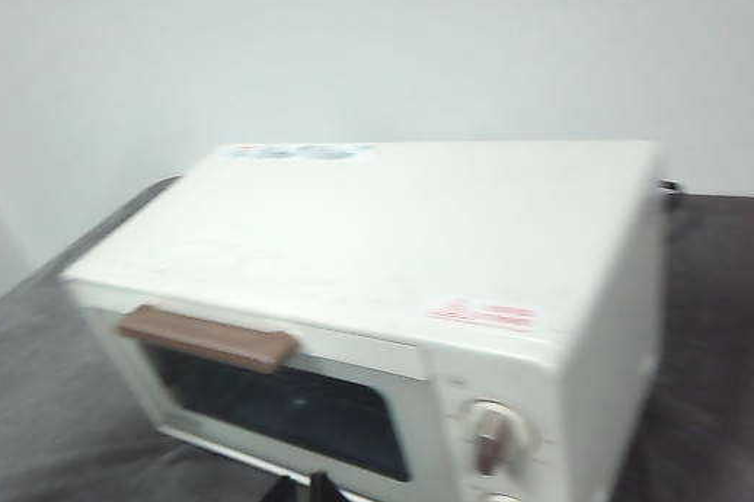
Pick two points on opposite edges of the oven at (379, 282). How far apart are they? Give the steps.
Actual size ≈ 40.1 cm
Edge pixels: (150, 201), (652, 379)
Apparent size = √((652 − 150)² + (379 − 201)²) = 533 px
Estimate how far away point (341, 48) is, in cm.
78.2
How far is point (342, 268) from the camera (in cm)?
38.6
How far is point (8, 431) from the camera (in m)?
0.701
